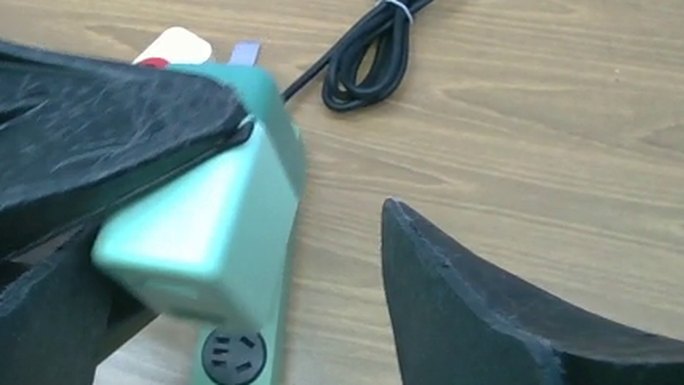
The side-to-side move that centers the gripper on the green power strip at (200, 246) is 0.6 cm to the left.
